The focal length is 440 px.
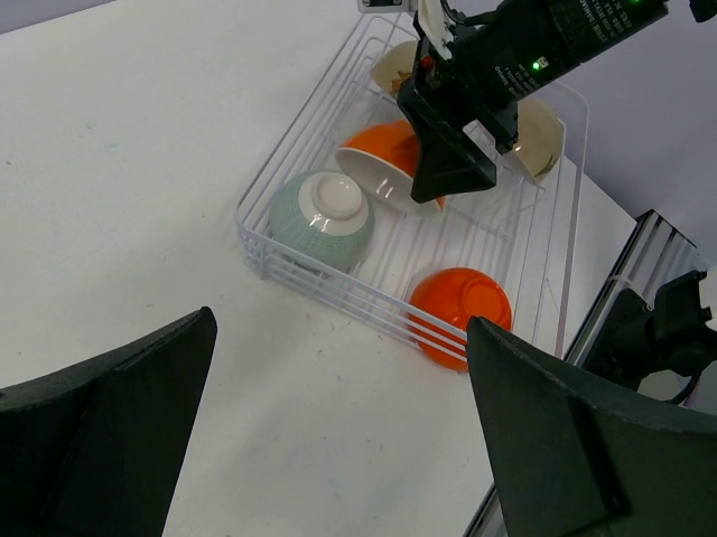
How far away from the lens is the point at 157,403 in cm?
10.8

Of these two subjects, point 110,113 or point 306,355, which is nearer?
point 306,355

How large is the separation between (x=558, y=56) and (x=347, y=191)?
21.4 centimetres

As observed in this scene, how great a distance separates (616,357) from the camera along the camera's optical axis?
1.729 feet

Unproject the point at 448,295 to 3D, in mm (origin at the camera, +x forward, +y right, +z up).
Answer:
(427, 89, -24)

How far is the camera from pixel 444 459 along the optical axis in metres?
0.43

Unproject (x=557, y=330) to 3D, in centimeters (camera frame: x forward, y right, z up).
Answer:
(53.9, 24.8, -7.3)

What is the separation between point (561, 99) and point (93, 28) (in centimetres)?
65.0

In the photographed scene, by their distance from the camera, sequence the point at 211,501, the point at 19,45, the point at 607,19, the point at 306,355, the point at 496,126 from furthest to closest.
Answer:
the point at 19,45, the point at 306,355, the point at 211,501, the point at 496,126, the point at 607,19

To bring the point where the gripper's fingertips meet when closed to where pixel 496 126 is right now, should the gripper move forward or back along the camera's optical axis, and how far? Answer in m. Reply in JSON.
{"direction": "forward", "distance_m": 0.151}

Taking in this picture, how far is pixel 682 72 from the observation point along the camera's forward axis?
0.57 metres

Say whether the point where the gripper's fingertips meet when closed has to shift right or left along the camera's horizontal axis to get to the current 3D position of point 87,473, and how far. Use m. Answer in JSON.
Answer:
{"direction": "left", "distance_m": 0.045}

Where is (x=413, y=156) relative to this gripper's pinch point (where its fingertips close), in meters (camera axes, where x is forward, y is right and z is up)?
(0.219, 0.054, 0.115)

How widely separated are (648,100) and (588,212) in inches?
6.73

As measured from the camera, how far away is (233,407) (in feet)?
1.27

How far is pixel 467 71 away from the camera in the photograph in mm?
283

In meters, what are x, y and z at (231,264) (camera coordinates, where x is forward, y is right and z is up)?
(0.439, -0.126, 0.007)

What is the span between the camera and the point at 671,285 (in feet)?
1.54

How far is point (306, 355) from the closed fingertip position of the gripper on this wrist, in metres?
0.29

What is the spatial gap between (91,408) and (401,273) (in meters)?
0.43

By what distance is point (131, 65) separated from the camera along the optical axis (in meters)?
0.50

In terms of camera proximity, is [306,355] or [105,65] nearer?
[306,355]

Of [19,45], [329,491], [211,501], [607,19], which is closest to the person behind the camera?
[607,19]

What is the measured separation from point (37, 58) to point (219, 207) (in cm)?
25.2

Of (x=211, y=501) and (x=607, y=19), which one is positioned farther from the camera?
(x=211, y=501)

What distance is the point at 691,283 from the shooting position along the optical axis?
0.45 meters

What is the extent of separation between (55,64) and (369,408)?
491 mm
